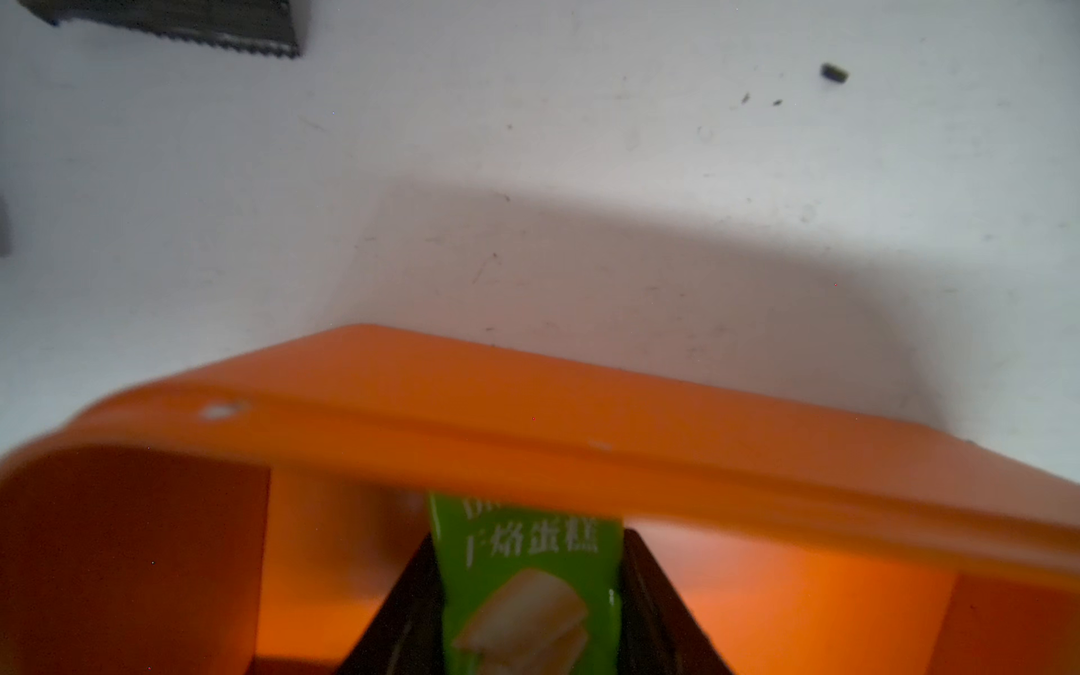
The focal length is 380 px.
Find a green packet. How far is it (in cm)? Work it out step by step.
Pixel: (526, 566)
Opposite edges: (442, 584), (617, 584)
Span in pixels = 617 - 442 = 175 px
True span: about 3.5 cm
Depth = focal length * true span / span in pixels = 380 * 3.5 / 175 = 7.6 cm
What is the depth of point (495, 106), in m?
0.088
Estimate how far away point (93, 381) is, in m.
0.095
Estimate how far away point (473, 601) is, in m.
0.072
